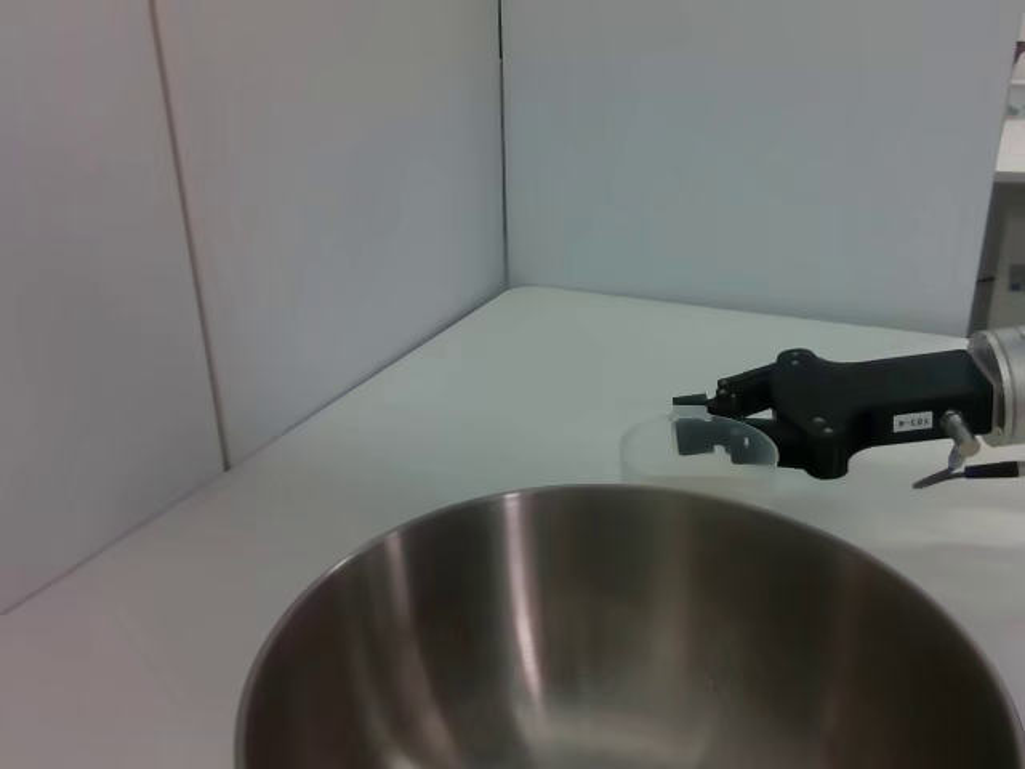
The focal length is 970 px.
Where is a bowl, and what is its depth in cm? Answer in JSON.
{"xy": [641, 657], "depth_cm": 39.1}
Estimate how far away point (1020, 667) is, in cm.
42.0
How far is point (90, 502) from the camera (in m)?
0.514
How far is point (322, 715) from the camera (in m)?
0.325
